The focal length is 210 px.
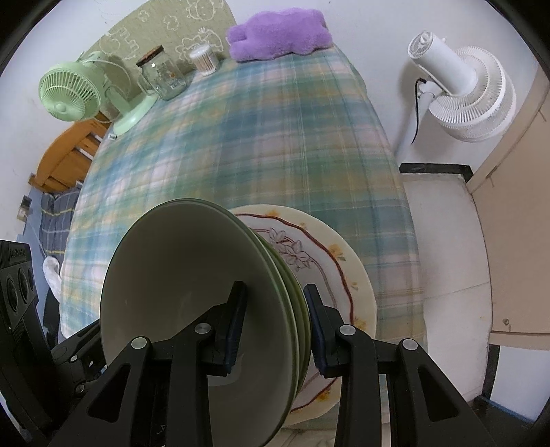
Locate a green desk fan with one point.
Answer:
[68,92]

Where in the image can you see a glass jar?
(161,75)

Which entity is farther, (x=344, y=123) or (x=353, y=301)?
(x=344, y=123)

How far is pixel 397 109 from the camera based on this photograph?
0.547 m

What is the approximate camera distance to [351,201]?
215 millimetres

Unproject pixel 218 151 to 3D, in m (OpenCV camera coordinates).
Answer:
(-0.080, -0.123, 0.285)

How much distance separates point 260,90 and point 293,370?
39.4 centimetres

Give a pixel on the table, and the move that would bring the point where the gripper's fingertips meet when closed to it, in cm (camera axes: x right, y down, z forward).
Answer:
[241, 137], offset (-4.8, -17.8, 15.2)

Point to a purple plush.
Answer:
(278, 31)

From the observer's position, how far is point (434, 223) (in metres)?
0.818

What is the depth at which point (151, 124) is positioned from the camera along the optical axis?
378mm

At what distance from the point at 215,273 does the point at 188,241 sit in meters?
0.026

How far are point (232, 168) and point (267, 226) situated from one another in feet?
0.435

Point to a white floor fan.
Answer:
(471,89)

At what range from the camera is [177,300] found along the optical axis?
13.0cm

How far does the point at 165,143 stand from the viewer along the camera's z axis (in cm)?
33.0

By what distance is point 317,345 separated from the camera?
7.5 cm

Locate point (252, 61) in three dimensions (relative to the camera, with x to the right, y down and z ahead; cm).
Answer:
(-4.8, -39.8, 36.3)

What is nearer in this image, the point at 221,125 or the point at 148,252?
the point at 148,252

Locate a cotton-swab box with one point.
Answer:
(205, 60)

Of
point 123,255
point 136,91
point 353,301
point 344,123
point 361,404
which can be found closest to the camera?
point 361,404

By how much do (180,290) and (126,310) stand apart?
1.68 inches

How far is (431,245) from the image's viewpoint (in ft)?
2.619
